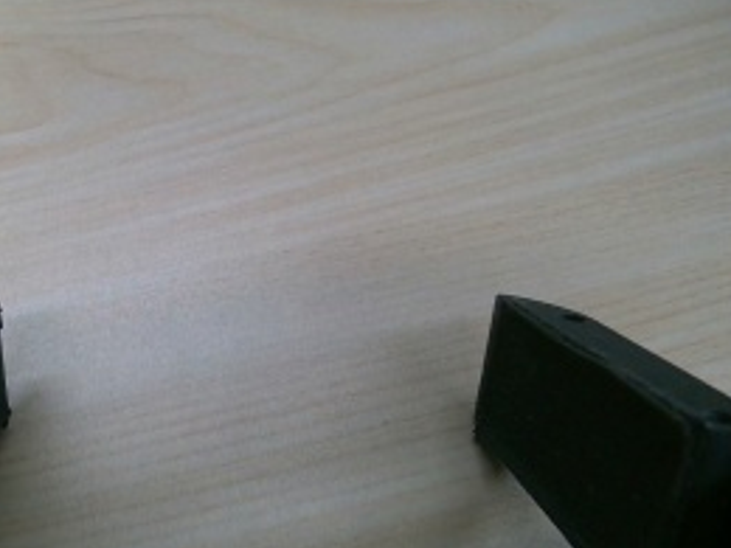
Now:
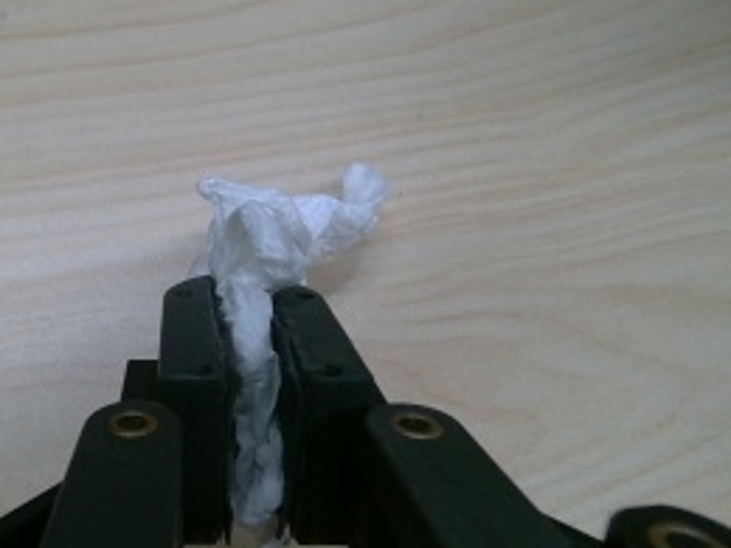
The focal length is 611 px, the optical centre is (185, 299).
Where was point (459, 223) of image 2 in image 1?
out of view
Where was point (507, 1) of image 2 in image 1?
out of view
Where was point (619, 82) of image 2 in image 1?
out of view
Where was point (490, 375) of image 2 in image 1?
[152, 56]
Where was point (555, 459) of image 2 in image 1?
[193, 112]
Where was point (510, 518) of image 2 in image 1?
on the gripper
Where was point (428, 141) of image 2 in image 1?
out of view
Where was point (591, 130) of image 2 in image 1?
out of view
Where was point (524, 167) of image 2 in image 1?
out of view
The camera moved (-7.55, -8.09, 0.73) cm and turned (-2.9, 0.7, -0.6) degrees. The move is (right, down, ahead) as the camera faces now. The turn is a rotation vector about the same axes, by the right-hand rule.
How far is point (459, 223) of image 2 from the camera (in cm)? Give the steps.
In image 1: out of view, so can't triangulate
Depth ≈ 14.9 cm
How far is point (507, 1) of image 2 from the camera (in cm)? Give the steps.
In image 1: out of view, so can't triangulate
Depth ≈ 18.4 cm
